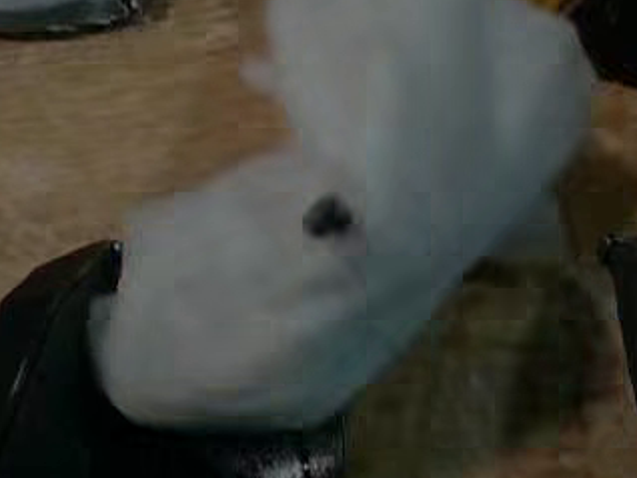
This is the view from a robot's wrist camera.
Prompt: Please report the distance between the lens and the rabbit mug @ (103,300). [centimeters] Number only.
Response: Not in view.

Prompt: camera to the crumpled white wad @ (351,209) distance pls
[centimeters] Number only.
Response: 8.0

